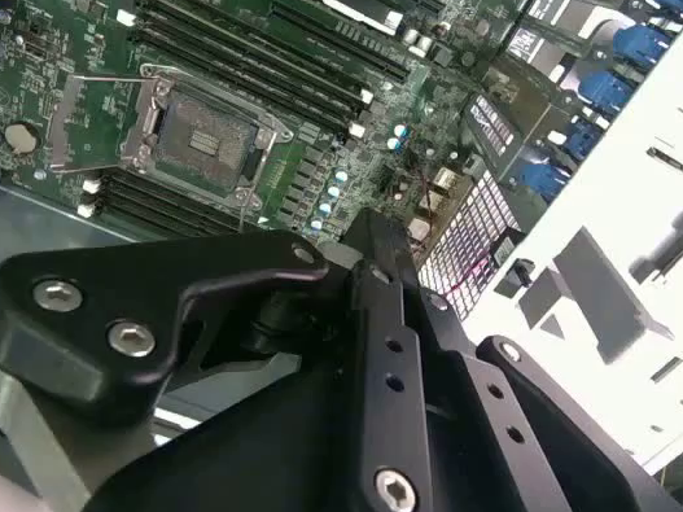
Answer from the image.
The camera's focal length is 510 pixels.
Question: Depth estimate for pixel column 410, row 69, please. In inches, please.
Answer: 12.5 inches

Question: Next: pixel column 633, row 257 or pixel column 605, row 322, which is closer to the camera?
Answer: pixel column 605, row 322

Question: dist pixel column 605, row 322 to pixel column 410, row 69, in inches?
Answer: 7.5 inches

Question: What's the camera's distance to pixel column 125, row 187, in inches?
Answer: 14.2 inches

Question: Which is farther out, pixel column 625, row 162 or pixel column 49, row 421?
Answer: pixel column 625, row 162

